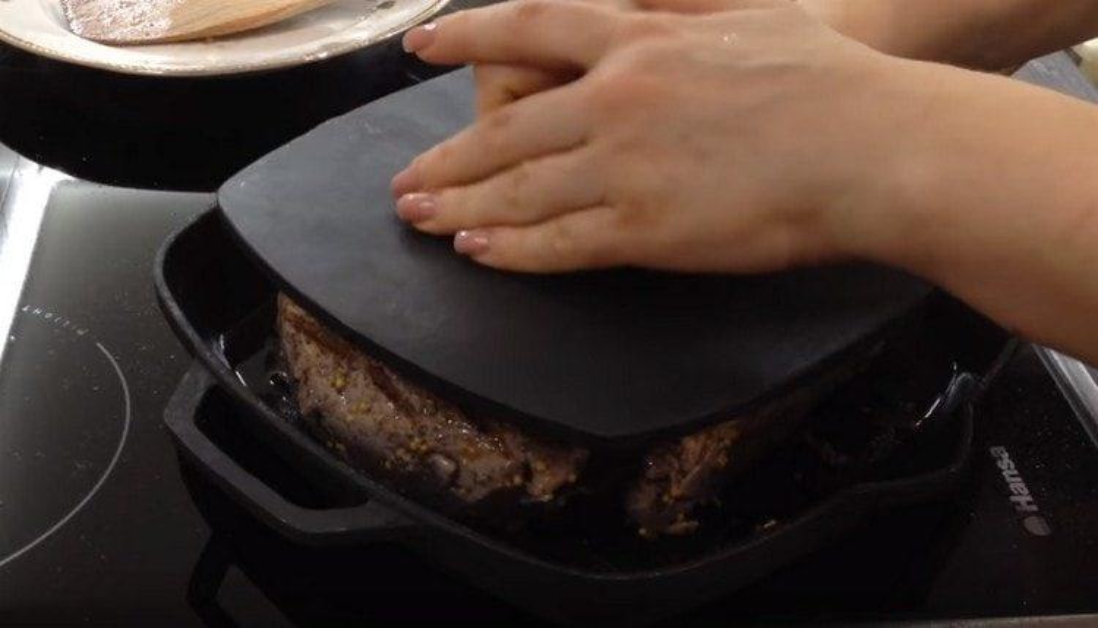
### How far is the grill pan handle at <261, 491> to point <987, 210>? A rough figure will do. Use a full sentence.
The vector from the grill pan handle at <261, 491> to point <987, 210> has a length of 26 centimeters.

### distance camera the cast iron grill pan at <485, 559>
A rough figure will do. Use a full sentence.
The cast iron grill pan at <485, 559> is at a depth of 59 centimeters.

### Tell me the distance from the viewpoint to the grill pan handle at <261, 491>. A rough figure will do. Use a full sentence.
Measured from the camera, the grill pan handle at <261, 491> is 59 centimeters away.

